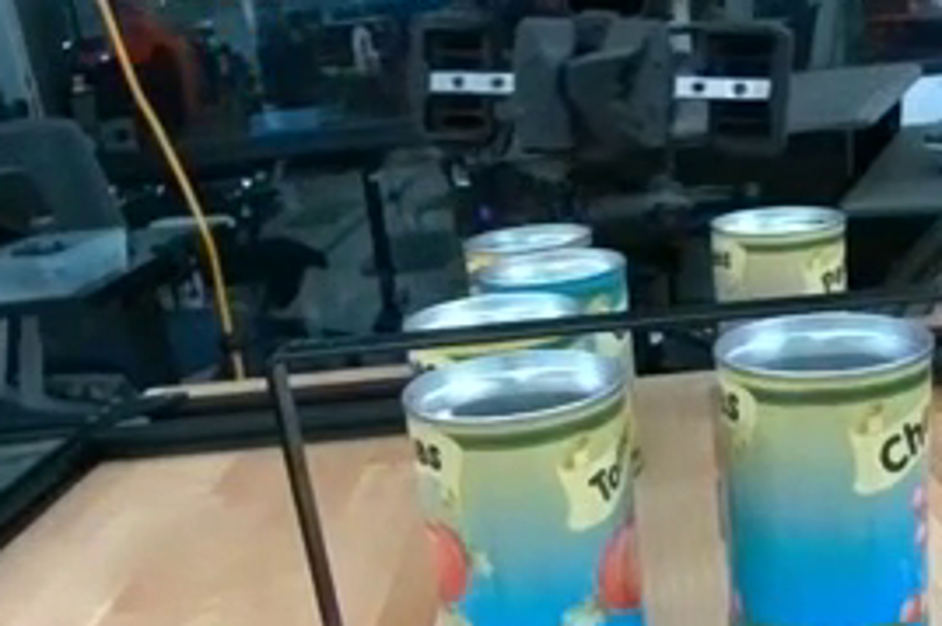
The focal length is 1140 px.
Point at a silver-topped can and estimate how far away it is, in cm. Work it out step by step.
Pixel: (775, 243)
Edge pixels: (716, 257), (845, 247)
Apparent size = sqrt((845 - 716)**2 + (257 - 247)**2) = 129 px
True size ~ 6.5 cm
Depth = focal length * true size / apparent size = 1140 * 6.5 / 129 = 57.4 cm
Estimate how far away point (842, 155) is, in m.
1.064
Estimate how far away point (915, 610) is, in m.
0.367
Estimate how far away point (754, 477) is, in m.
0.352
